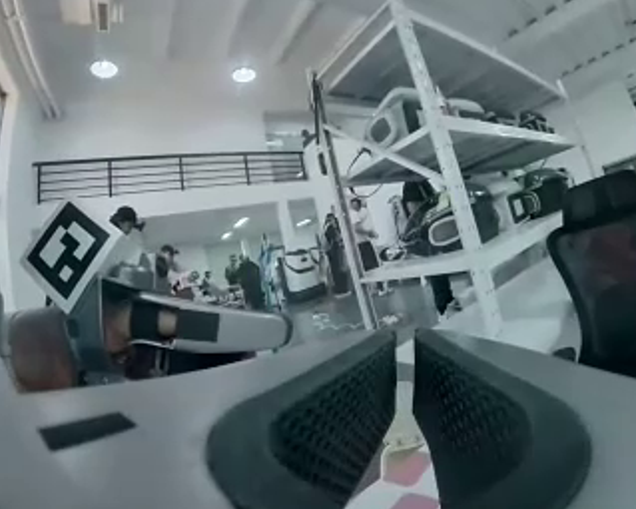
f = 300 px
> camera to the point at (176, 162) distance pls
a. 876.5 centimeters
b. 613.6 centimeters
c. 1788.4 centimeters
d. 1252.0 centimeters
b.
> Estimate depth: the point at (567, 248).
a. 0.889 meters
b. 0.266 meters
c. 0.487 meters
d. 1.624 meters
a.
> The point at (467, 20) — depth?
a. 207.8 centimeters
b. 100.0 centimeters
a.
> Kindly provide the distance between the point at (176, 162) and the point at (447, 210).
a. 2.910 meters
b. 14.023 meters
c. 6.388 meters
c.
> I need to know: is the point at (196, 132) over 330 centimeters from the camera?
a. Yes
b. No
a.
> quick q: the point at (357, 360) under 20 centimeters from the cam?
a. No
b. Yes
b.
